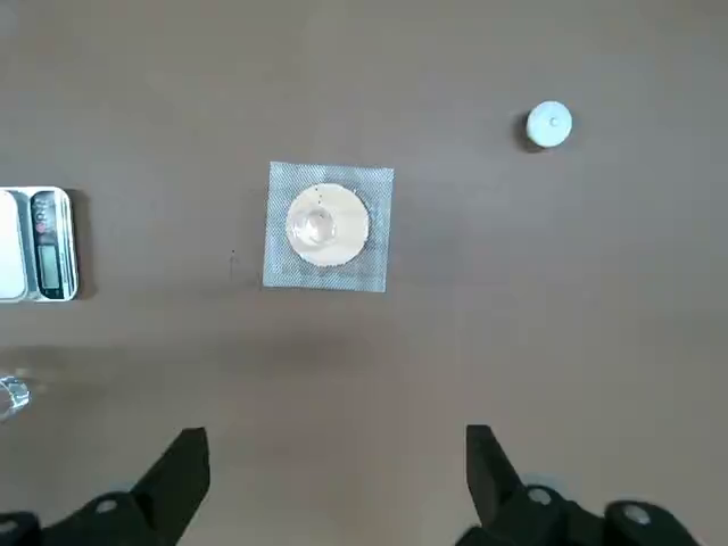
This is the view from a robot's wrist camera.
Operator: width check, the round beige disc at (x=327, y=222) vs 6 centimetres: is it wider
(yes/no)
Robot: yes
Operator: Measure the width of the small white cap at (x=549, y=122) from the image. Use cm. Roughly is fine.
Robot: About 5 centimetres, judging by the image.
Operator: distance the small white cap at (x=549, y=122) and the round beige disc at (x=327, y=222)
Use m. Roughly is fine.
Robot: roughly 0.30 metres
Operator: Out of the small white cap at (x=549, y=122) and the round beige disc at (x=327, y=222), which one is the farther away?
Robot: The small white cap lies farther out.
